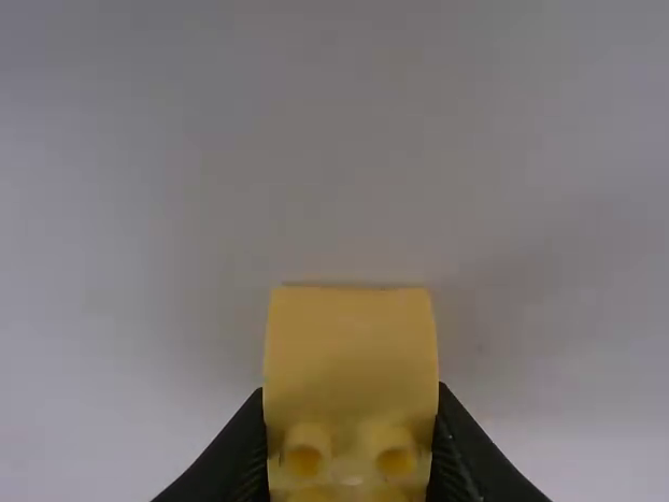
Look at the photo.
> Give me the range from the camera to point 564,169. Answer in cm. Return JSON.
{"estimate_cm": 7.5}
> What depth does the camera see point 414,484 at? Answer in cm. Return JSON.
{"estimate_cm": 7.7}
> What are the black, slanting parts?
They are the fingers of the gripper.
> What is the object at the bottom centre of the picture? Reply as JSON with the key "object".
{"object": "yellow studded toy brick"}
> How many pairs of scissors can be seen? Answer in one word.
Zero
